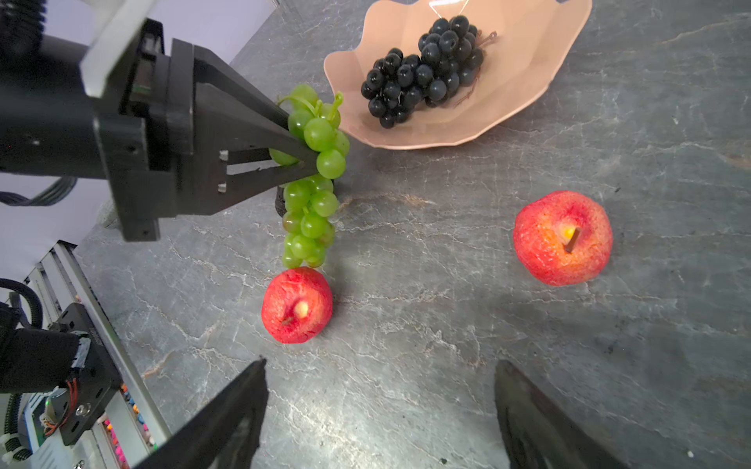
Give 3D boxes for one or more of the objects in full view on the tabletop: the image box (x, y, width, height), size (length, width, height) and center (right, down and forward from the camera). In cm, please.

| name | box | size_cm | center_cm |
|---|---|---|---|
| red apple | [262, 267, 70, 77] | [5.7, 4.1, 5.5] | [-5.9, 6.0, 23.0] |

